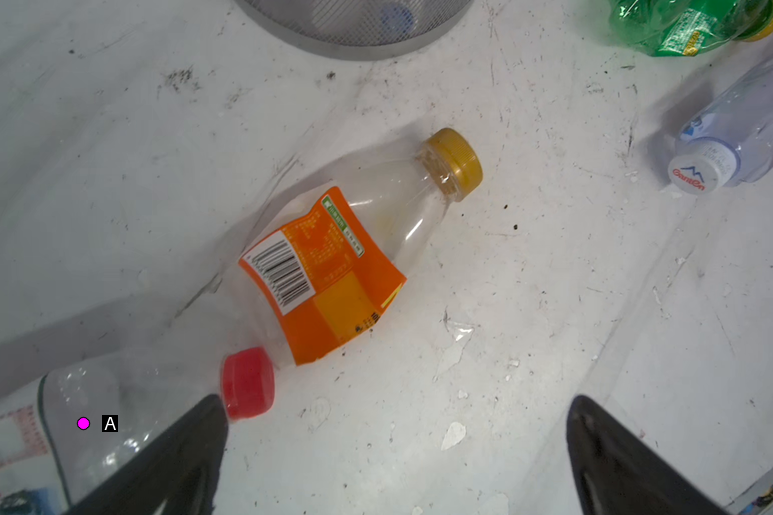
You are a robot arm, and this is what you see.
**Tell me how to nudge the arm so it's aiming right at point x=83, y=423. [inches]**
5.7 left, 2.3 down

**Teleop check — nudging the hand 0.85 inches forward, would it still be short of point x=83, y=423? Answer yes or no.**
Yes.

